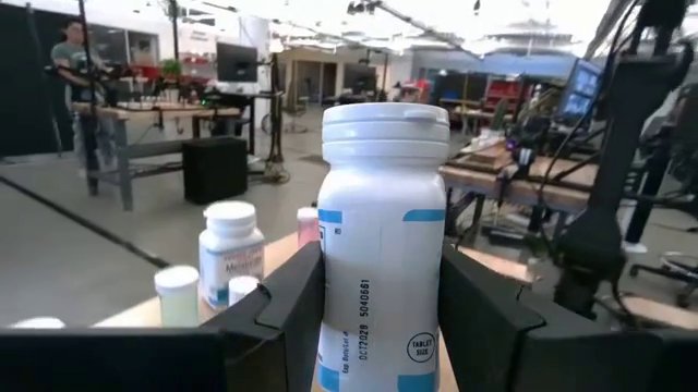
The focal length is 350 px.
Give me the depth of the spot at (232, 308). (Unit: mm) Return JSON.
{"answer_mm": 65}

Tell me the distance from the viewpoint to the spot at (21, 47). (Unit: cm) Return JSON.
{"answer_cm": 332.7}

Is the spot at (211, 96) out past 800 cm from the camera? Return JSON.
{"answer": false}

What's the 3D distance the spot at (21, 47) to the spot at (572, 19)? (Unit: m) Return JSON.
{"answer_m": 6.629}

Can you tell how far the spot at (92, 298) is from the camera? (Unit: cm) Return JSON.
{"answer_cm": 183.2}

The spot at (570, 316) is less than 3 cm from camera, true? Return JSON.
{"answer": false}

